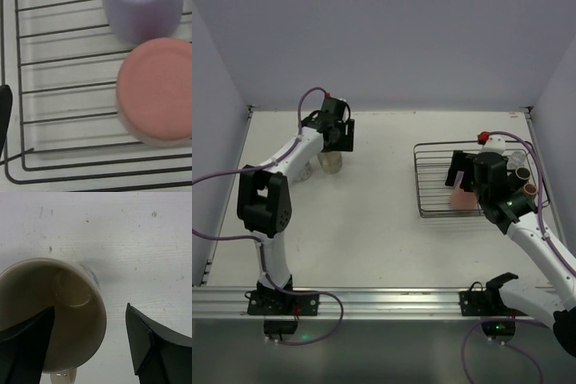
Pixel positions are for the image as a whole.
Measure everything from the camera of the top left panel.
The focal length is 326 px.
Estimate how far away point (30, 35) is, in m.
0.36
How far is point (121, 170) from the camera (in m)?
0.33
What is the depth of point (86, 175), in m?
0.33
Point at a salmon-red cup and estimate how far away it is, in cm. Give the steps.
Location: (166, 89)
Edges: (143, 140), (185, 41)
Apparent size = √((185 − 143)² + (140 − 41)²) = 108 px
Real size ≈ 6.4 cm
Distance = focal length × real size ÷ apparent size = 326 × 6.4 ÷ 108 = 19.3 cm
